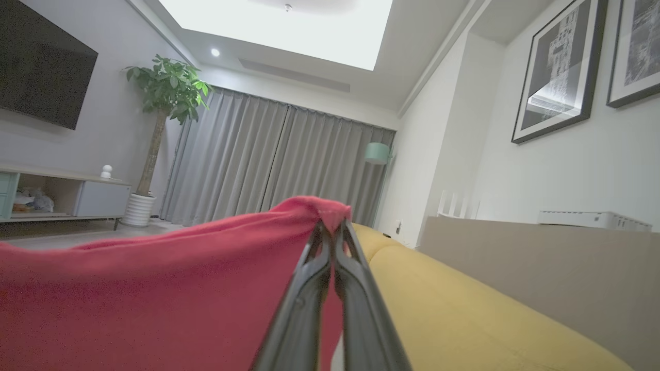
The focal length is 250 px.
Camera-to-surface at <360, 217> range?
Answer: 3.61 m
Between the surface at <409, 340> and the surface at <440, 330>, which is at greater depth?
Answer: the surface at <409, 340>
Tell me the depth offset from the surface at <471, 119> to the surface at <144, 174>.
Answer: 1.30 m
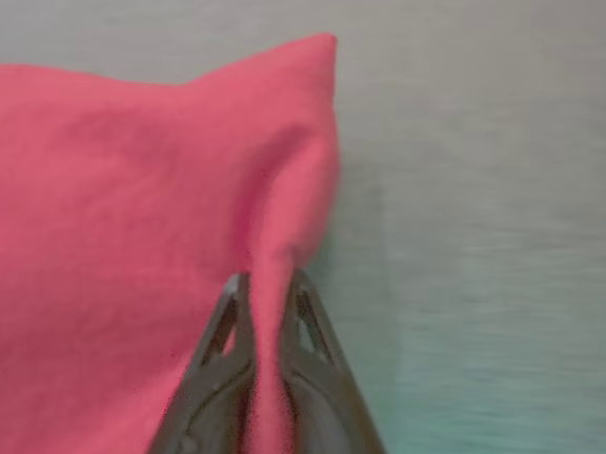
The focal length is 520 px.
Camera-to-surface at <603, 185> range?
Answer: 0.17 m
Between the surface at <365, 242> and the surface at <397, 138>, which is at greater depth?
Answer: the surface at <397, 138>
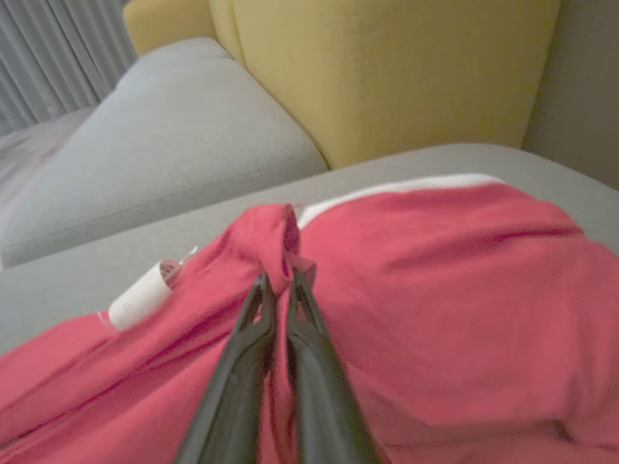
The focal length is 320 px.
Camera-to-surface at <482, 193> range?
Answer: 0.21 m
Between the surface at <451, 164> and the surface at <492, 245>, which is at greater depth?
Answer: the surface at <451, 164>
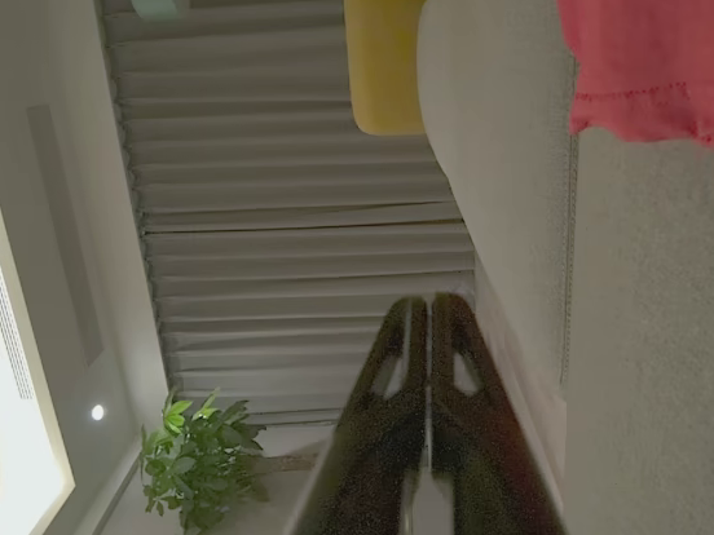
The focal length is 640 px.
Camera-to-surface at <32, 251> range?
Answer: 3.54 m
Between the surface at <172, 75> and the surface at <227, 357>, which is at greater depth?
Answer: the surface at <227, 357>
